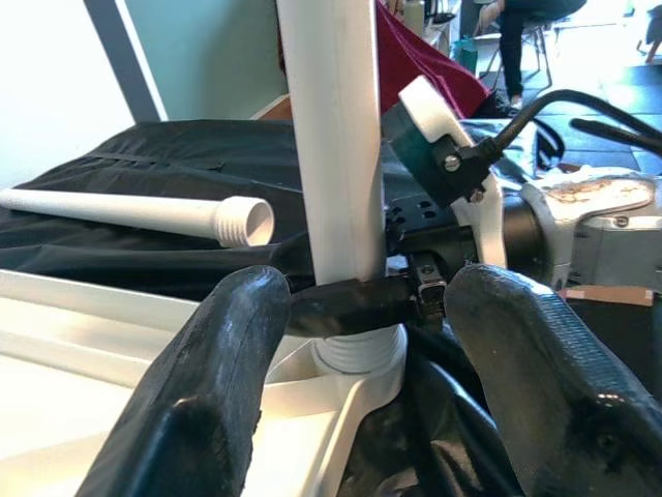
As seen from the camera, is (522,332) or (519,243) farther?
(519,243)

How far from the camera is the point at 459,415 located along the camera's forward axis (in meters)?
0.191

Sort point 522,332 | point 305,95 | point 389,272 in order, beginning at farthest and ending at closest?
point 389,272 → point 305,95 → point 522,332

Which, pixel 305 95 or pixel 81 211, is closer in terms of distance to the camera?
pixel 305 95

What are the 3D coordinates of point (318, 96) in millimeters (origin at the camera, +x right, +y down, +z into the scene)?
(-6, -53, 145)

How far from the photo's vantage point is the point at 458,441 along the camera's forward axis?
0.612ft

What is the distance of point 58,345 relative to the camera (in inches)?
9.60

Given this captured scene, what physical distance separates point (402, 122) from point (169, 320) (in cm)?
18.1

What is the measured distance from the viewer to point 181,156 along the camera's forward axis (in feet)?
1.755

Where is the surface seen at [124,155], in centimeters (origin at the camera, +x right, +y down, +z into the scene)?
(-27.9, -12.4, 55.6)

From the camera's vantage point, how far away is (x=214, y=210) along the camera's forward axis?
337 mm

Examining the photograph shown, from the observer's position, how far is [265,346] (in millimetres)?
86

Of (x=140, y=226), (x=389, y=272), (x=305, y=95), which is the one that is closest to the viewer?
(x=305, y=95)

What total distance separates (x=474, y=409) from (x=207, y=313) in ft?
0.506

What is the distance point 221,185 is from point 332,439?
33.2 cm

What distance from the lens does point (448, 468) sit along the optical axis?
184mm

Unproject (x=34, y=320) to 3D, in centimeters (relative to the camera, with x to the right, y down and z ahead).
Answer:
(-19.5, 4.6, 27.2)

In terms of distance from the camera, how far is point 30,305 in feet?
0.925

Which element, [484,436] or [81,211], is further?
[81,211]

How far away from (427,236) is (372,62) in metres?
0.073

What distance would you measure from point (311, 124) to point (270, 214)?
202 millimetres

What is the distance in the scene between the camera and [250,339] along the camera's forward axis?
0.248 ft

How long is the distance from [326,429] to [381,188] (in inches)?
4.34
